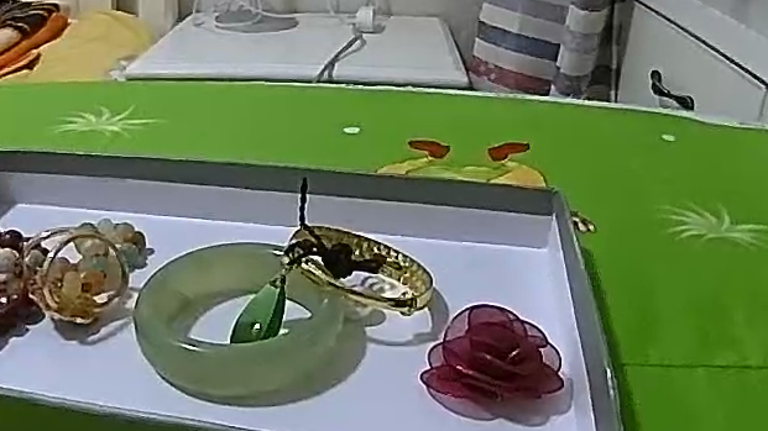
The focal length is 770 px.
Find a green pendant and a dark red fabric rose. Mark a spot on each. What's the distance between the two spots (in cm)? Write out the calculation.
Green pendant: at (262, 318), depth ≈ 27.7 cm
Dark red fabric rose: at (490, 363), depth ≈ 25.3 cm
Gap across the image ≈ 8.1 cm
Depth gap = 27.7 - 25.3 = 2.4 cm
Total distance = √(gap across the image² + depth gap²) = √(8.1² + 2.4²) = 8.4 cm
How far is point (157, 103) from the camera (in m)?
0.512
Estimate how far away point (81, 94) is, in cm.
52.5
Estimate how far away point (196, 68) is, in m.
1.127
